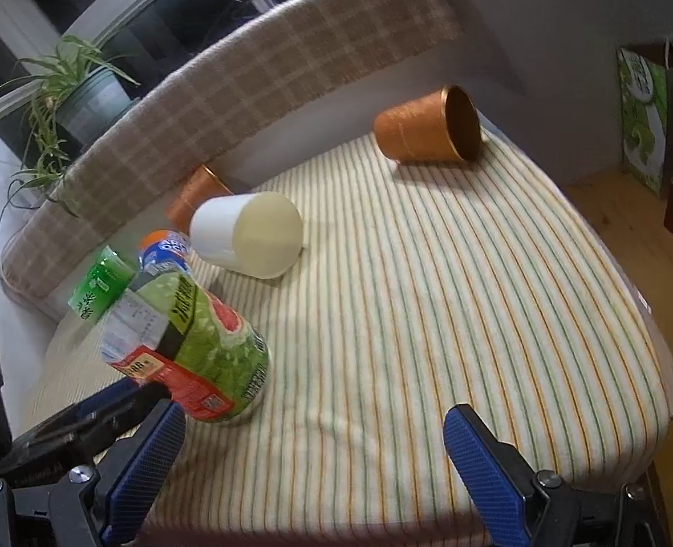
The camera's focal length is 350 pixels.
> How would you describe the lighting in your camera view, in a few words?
Fairly dim indoor lighting
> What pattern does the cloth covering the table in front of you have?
Thin coloured stripes
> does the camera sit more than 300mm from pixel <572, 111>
Yes.
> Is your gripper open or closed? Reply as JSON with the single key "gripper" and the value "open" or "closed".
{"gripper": "open"}
